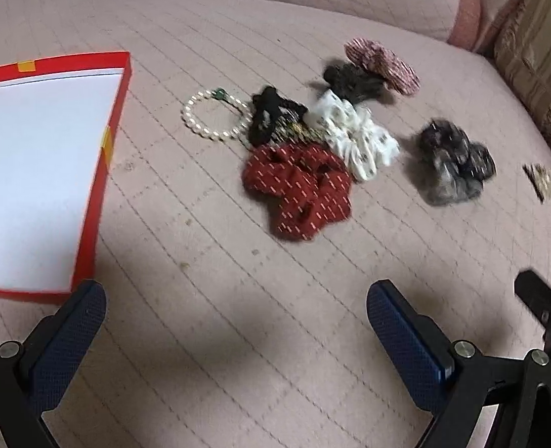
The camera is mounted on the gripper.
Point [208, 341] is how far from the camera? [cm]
18.3 centimeters, roughly.
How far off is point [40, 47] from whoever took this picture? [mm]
Point [40, 47] sits about 291 millimeters away.
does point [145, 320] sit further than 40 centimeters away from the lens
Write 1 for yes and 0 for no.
0
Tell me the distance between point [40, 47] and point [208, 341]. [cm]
About 44.2 centimeters, straight-line.
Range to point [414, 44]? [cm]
I'd estimate 47.6 centimeters.
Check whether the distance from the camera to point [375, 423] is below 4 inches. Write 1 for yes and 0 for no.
0
